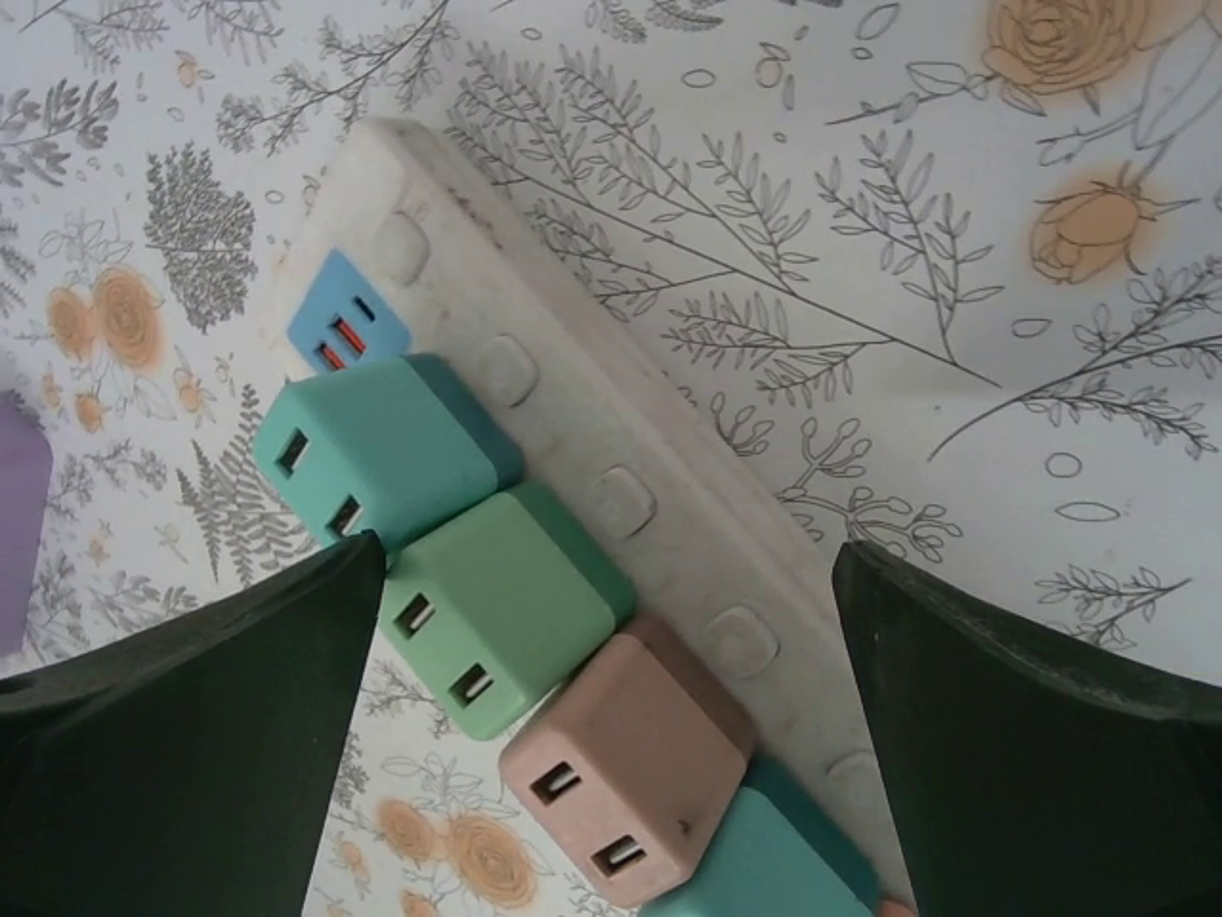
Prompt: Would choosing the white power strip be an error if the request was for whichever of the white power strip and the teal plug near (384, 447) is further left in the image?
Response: Yes

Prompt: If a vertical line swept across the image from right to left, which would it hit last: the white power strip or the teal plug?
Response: The teal plug

